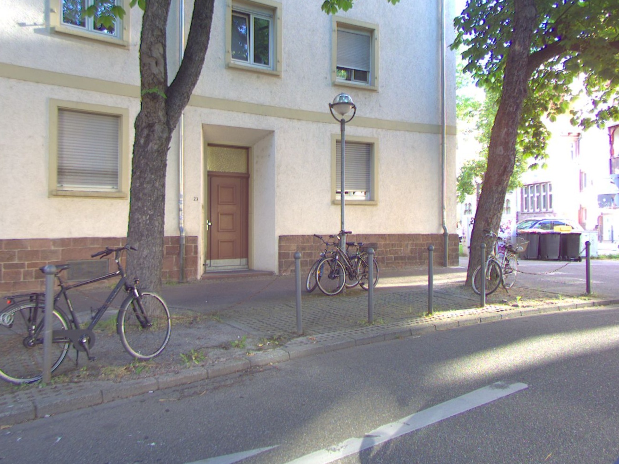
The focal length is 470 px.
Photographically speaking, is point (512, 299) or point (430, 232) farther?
point (430, 232)

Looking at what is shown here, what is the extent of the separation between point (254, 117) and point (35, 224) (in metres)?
5.29

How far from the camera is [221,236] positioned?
11.4m

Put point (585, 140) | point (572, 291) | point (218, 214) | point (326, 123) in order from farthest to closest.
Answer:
point (585, 140) > point (326, 123) > point (218, 214) > point (572, 291)

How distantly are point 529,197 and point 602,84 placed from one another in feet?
119

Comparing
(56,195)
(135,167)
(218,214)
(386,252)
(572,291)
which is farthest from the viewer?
(386,252)

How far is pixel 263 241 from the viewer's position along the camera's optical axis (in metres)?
11.6

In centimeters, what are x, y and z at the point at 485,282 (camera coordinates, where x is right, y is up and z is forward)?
(351, -97, 985)

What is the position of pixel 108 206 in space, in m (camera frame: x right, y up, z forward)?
(-4.00, 0.49, 9.02)

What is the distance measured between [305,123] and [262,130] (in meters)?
1.19

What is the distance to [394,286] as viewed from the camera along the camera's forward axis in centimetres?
992

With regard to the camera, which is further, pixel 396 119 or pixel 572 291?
pixel 396 119

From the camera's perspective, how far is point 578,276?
1200 centimetres

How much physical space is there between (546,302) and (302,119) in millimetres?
6592

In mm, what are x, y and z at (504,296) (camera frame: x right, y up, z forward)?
(3507, -1108, 8874)

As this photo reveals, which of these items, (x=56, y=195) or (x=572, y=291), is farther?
(x=572, y=291)

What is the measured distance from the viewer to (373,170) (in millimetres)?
12944

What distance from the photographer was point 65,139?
8670mm

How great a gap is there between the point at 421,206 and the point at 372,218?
166cm

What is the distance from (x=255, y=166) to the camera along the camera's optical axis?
38.3 feet

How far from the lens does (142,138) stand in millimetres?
5997

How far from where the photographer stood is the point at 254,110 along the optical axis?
11004 mm

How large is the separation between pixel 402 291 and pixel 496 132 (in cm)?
366
